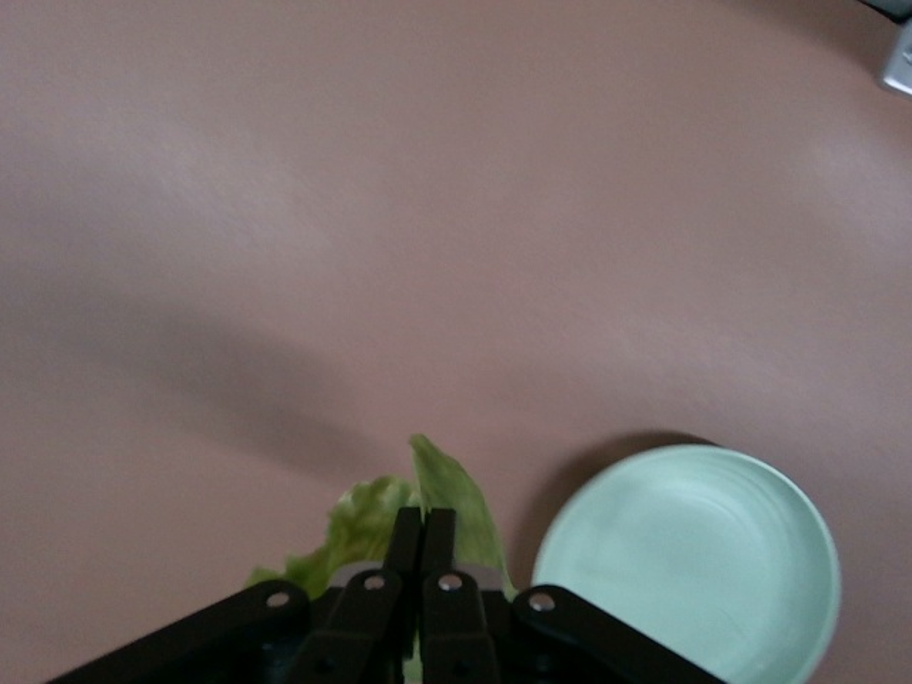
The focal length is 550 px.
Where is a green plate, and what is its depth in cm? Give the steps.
Position in the image: (691, 557)
Opposite edges: (581, 489), (837, 618)
Size in the image = √((837 - 581)² + (618 - 489)²) = 287 px
Actual size ≈ 18.8 cm
Distance from the camera = focal length × actual size / size in the image = 550 × 18.8 / 287 = 36.0 cm
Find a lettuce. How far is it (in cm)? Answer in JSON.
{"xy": [374, 522], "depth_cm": 16.1}
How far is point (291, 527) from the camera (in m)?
0.369
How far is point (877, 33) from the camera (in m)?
0.346
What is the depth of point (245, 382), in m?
0.358
